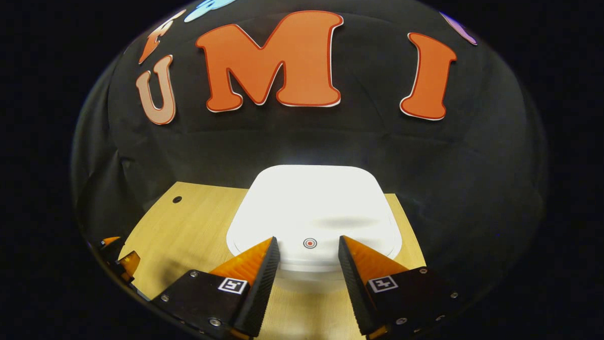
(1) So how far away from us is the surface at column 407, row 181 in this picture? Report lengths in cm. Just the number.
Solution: 51.0
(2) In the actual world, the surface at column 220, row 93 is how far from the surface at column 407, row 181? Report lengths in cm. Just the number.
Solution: 68.1
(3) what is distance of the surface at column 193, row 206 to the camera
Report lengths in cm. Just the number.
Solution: 54.8
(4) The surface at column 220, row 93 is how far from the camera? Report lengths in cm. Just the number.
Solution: 33.3
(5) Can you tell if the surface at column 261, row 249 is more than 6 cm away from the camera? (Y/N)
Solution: Y
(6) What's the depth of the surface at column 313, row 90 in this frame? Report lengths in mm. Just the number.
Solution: 324
